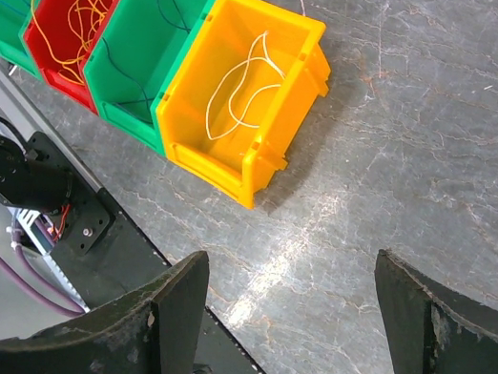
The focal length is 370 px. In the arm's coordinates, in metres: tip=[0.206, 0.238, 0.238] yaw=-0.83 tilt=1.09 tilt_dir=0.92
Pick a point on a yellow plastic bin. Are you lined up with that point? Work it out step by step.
Yellow plastic bin: at (235, 23)
Going straight down, the gripper lands at: (368, 272)
Offset right in the picture: about -0.115 m
Offset up in the picture: about 0.253 m
Picture right, in the arm's axes = (cos(yaw), sin(yaw)) = (cos(-0.83), sin(-0.83)) = (0.675, -0.738)
Picture up, in the arm's axes = (-sin(yaw), cos(yaw)) = (0.738, 0.675)
Move = offset right * picture right + offset up * picture up = -0.115 * (0.675, -0.738) + 0.253 * (0.738, 0.675) = (0.109, 0.256) m
Goal = tip + move = (0.206, 0.238) + (0.109, 0.256) = (0.315, 0.494) m
Distance to move = sqrt(0.109^2 + 0.256^2) = 0.278 m
Lined up (within 0.02 m)? 0.278 >= 0.02, so no
